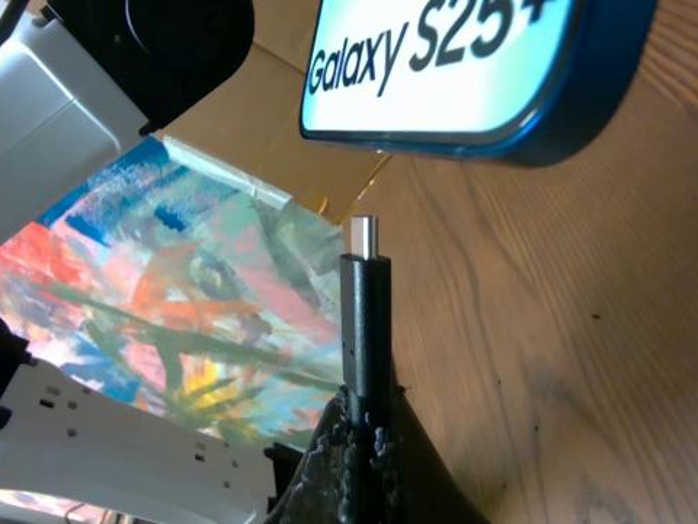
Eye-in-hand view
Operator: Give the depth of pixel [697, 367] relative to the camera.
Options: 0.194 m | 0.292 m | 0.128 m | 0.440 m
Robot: 0.292 m
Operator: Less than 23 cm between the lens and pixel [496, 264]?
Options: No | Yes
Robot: No
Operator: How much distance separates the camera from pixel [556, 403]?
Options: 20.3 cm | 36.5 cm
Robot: 36.5 cm
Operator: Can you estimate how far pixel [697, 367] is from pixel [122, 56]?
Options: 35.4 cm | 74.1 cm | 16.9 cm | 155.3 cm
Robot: 35.4 cm
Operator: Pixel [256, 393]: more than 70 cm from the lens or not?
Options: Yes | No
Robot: Yes
